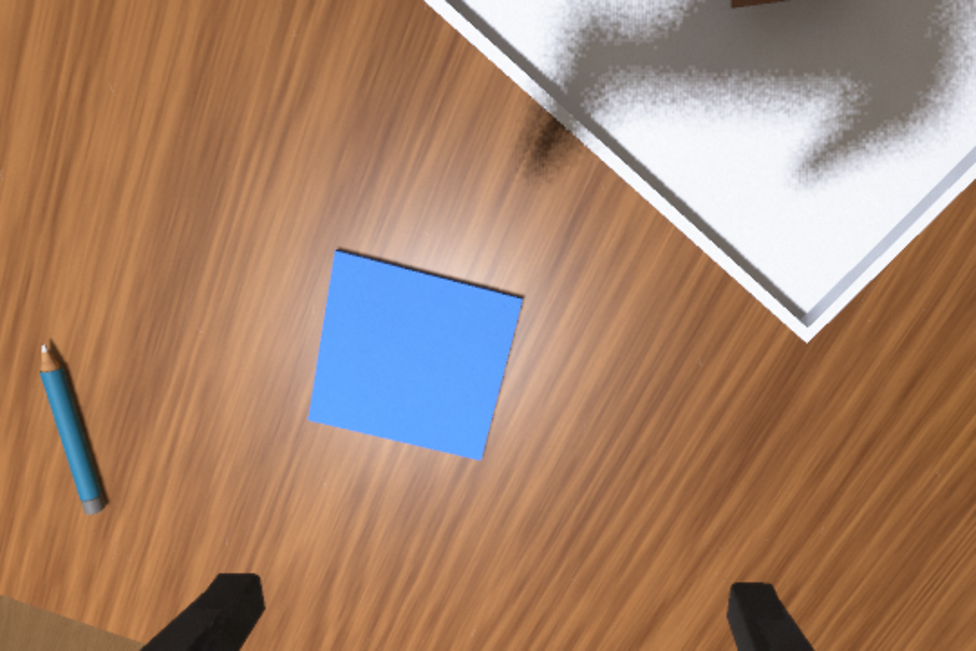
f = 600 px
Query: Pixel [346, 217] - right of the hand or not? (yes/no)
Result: no
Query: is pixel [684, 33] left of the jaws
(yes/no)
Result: no
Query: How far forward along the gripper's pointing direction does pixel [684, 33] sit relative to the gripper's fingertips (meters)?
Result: I'd say 0.190 m.
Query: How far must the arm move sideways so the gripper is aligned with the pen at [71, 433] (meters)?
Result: Probably 0.241 m left.
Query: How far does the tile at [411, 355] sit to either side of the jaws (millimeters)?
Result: 64 mm left, approximately.
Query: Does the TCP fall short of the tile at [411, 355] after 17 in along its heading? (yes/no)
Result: no
